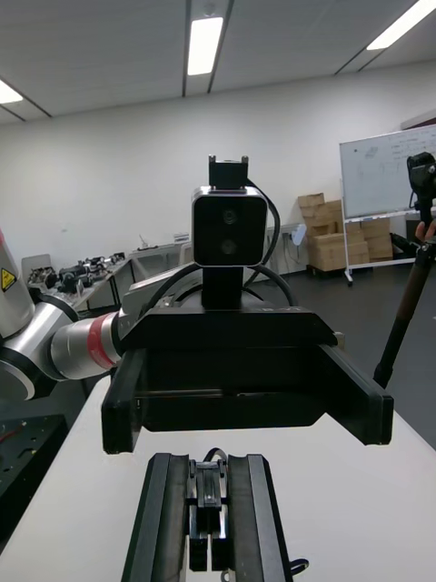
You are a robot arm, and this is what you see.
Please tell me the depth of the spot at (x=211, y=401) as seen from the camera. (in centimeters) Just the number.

18.5

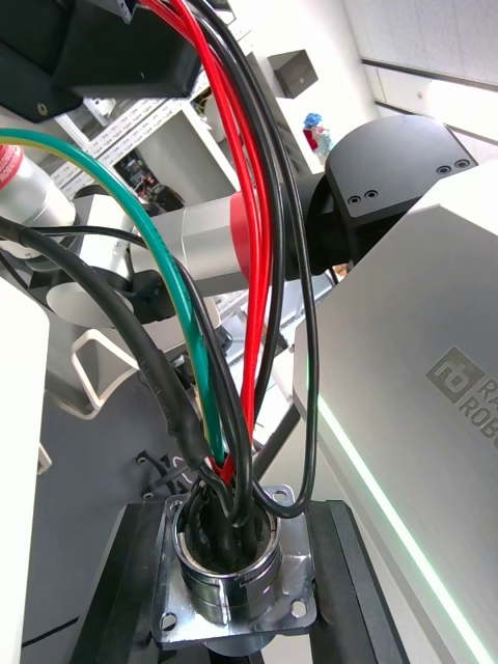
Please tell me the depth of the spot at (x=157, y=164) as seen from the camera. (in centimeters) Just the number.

253.9

